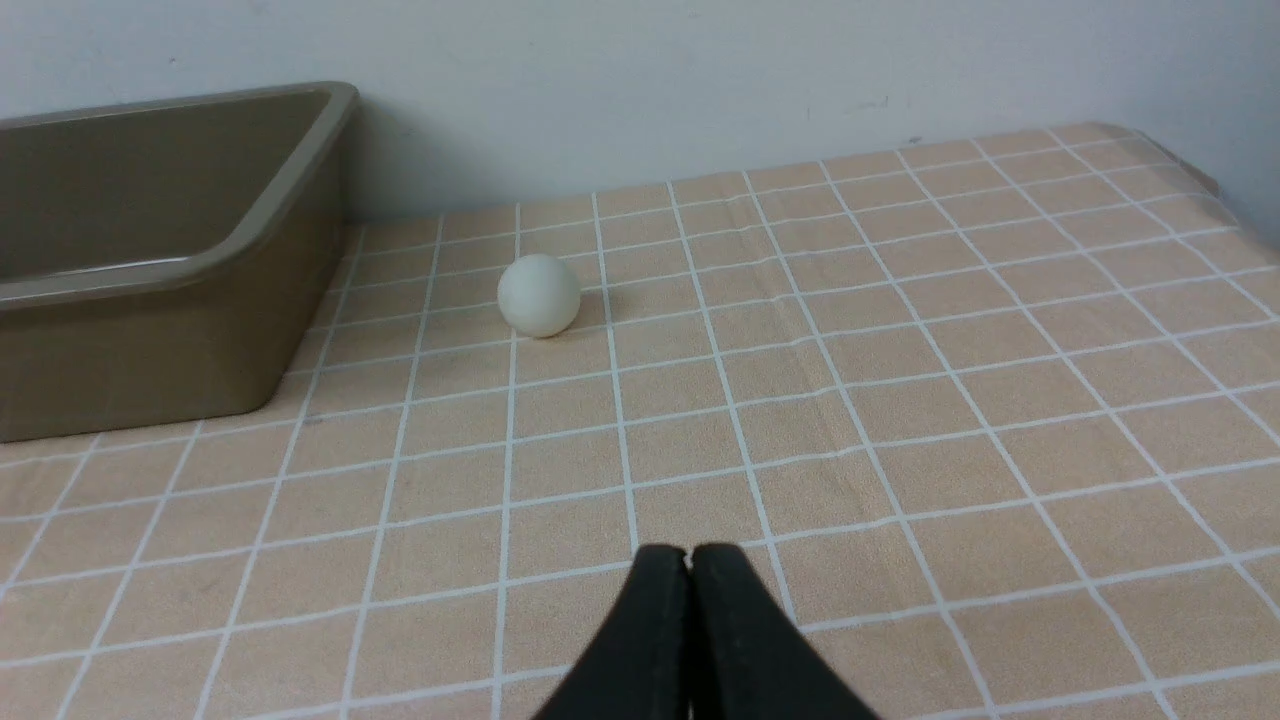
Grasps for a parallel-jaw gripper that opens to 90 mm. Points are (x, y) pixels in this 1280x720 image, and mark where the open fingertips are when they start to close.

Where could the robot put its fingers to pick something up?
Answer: [[492, 301], [596, 335]]

